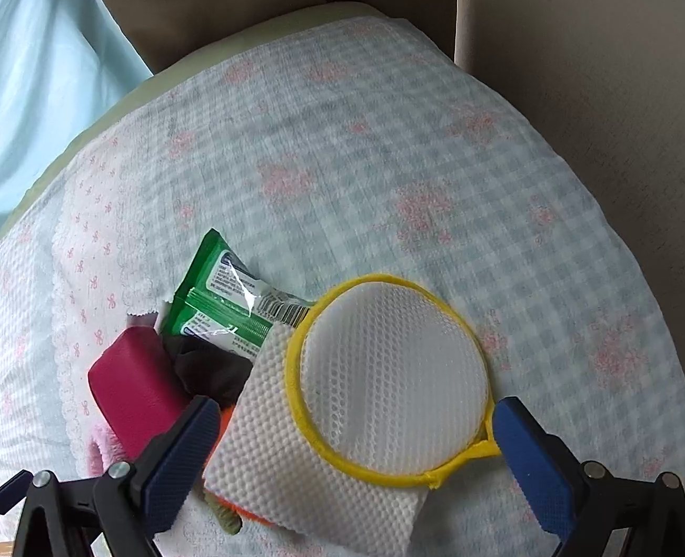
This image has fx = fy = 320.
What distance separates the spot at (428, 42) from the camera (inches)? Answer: Around 12in
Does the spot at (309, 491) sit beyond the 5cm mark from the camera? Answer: Yes
